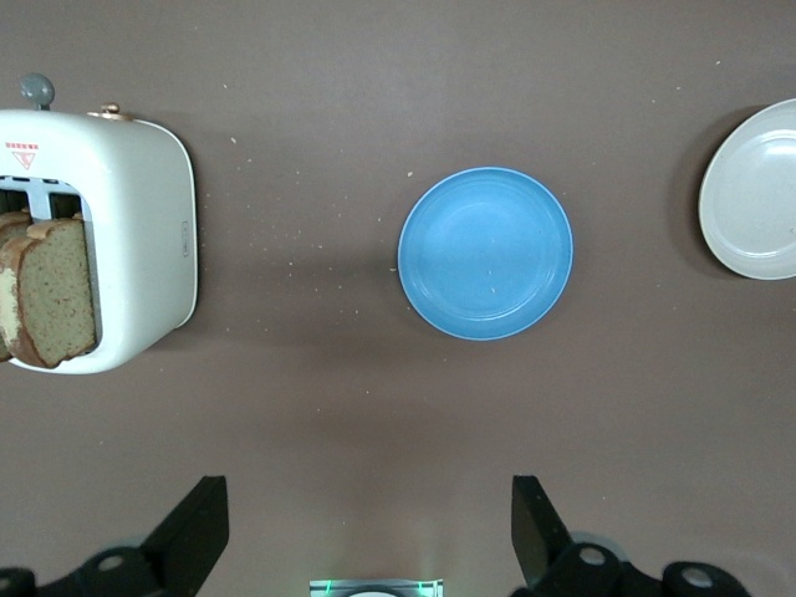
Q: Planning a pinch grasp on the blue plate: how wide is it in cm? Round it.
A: Close to 20 cm.
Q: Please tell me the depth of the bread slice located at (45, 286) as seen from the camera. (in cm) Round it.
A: Looks like 36 cm.
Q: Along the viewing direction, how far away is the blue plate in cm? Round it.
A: The depth is 56 cm.
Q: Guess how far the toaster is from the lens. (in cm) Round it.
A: I'd say 38 cm.
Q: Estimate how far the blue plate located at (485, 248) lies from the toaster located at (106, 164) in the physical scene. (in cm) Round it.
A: About 38 cm.
